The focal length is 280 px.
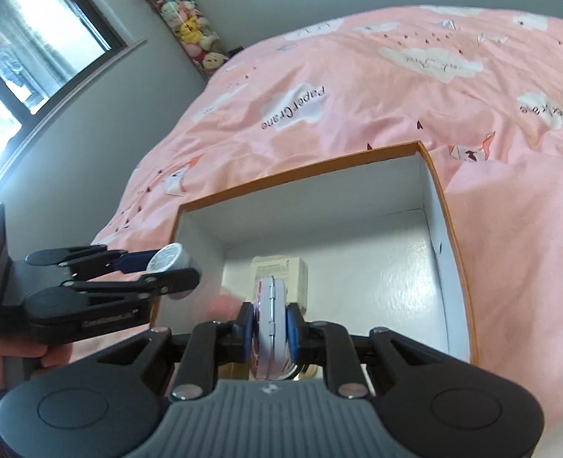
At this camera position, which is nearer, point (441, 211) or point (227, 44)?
point (441, 211)

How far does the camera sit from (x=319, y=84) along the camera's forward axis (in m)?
0.499

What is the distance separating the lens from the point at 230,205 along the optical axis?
0.333 metres

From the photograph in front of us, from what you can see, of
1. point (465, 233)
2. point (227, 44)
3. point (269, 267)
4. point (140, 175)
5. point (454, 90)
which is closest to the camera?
point (465, 233)

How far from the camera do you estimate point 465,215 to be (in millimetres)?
245

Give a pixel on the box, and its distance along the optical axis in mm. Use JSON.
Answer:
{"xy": [294, 174], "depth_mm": 287}

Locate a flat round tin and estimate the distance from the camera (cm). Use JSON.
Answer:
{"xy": [270, 310], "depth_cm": 13.2}

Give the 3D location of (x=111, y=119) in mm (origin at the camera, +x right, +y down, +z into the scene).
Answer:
(-941, -628, 1275)

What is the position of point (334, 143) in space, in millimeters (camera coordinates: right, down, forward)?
(92, -149, 470)

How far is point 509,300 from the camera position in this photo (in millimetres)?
173

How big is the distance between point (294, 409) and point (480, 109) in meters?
0.494

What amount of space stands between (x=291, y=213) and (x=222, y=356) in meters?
0.262

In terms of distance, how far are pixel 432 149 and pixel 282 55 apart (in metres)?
0.497

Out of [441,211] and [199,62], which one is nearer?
[441,211]

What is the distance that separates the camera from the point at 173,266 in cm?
21.1

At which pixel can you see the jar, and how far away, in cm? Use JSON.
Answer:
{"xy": [167, 259], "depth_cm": 22.0}

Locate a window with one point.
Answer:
[31, 46]

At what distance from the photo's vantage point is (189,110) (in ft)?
2.795

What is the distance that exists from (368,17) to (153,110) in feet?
4.430

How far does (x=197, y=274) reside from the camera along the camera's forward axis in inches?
8.63

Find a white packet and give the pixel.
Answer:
(287,272)

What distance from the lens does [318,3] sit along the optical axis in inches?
54.46
